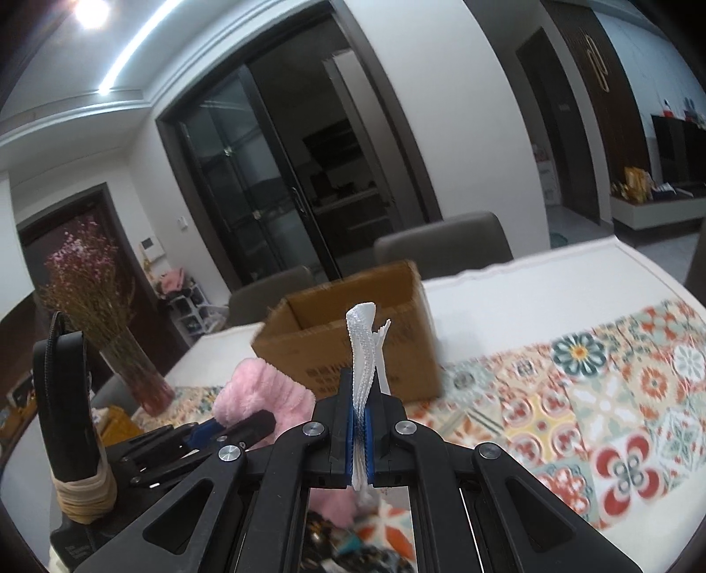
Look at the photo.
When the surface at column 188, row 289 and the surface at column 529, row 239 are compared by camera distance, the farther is the surface at column 188, row 289.
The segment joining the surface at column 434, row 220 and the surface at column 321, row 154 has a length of 250 centimeters.
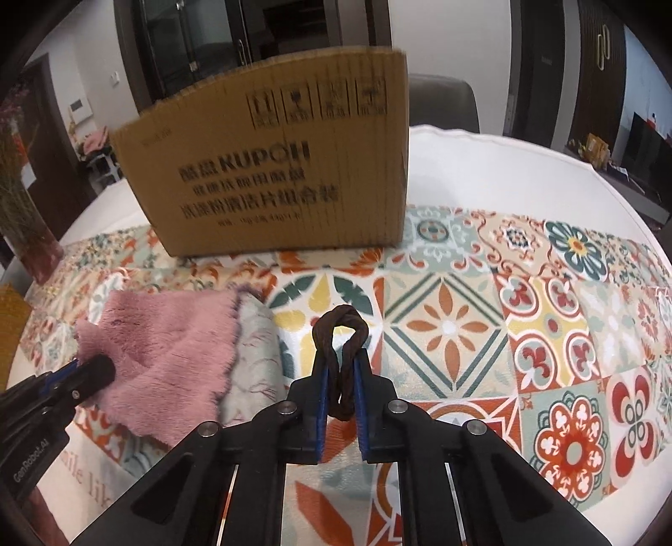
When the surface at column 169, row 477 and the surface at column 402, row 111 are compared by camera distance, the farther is the surface at column 402, row 111.
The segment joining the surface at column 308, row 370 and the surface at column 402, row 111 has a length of 17 centimeters.
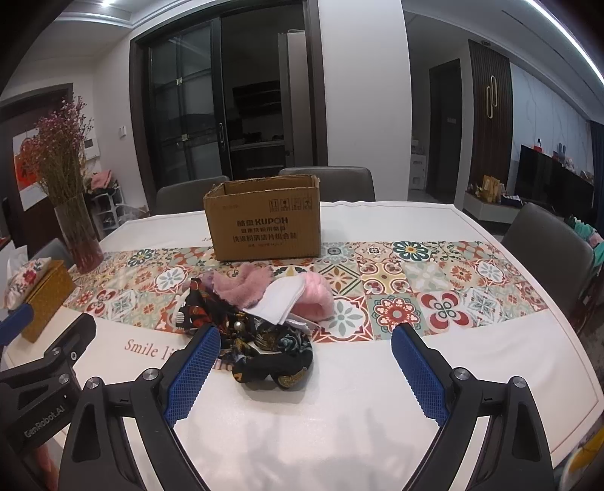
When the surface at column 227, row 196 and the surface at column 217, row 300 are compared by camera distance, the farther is the surface at column 227, row 196.
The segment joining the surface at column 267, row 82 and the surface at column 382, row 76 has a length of 240 centimeters.
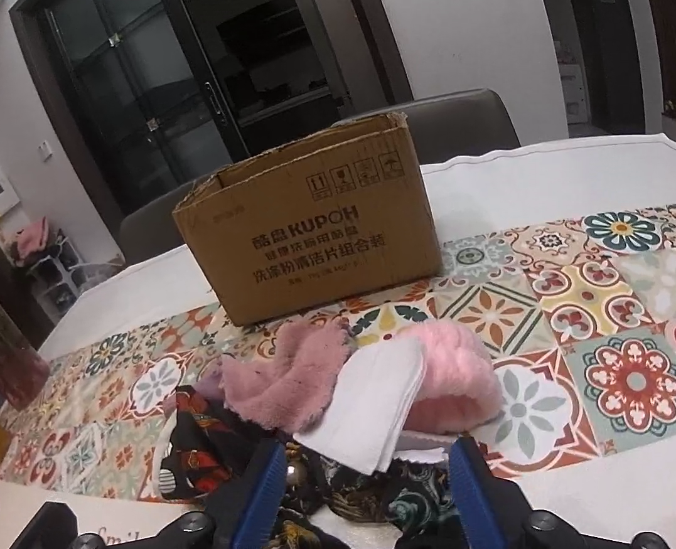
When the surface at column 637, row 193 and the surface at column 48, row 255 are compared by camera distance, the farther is the surface at column 48, row 255.
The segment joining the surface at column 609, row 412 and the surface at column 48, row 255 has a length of 221 centimeters.
